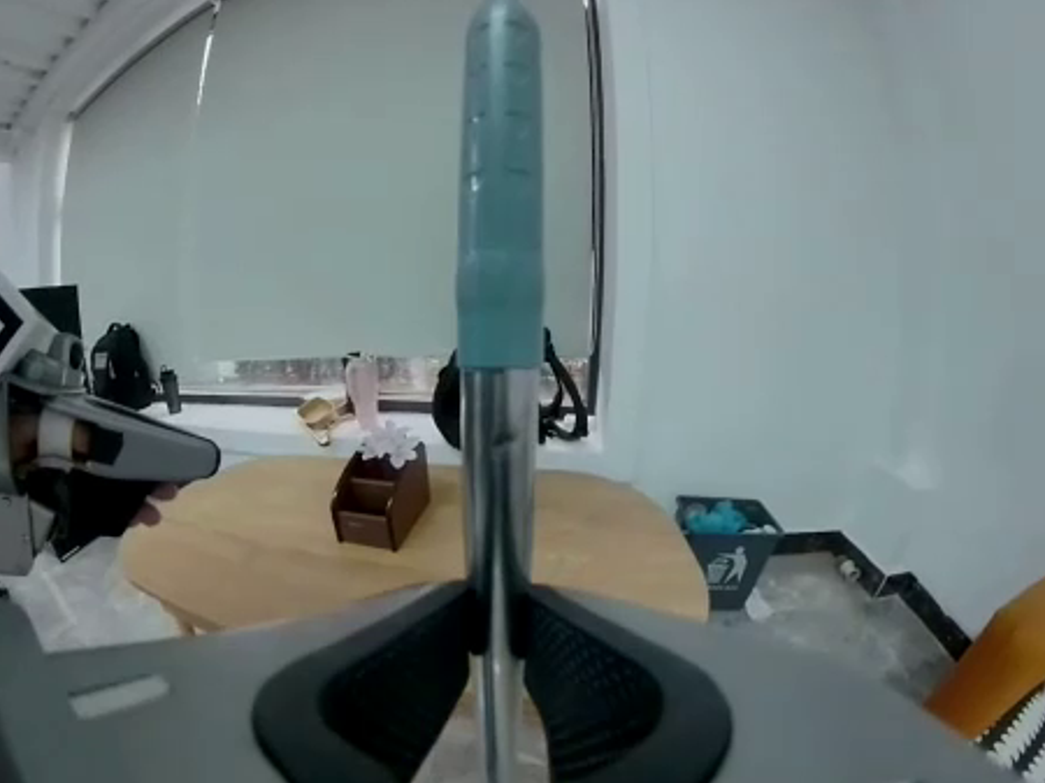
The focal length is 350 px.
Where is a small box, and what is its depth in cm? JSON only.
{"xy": [379, 503], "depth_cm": 51.2}
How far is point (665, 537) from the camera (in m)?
0.511
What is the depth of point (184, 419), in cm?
129.4
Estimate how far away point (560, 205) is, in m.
1.026
